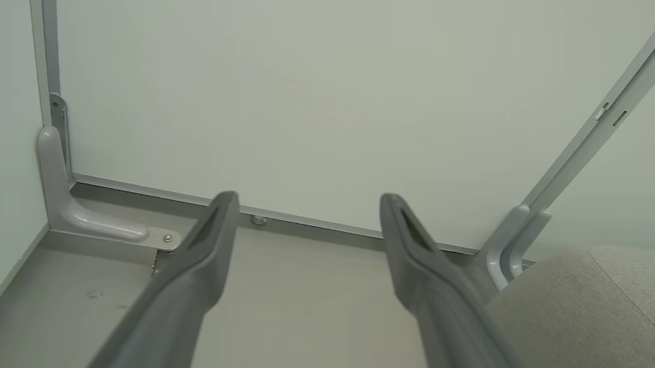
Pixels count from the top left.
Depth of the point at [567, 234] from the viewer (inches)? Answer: It's roughly 36.6 inches from the lens.
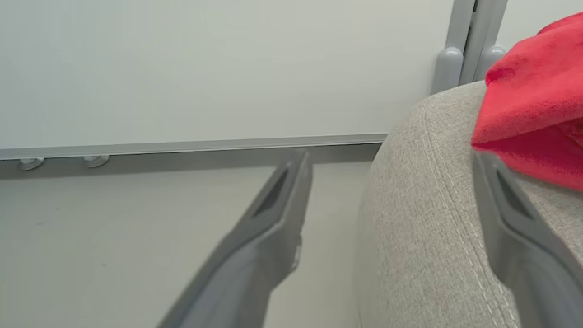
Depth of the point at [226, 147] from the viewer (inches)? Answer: It's roughly 26.8 inches from the lens.
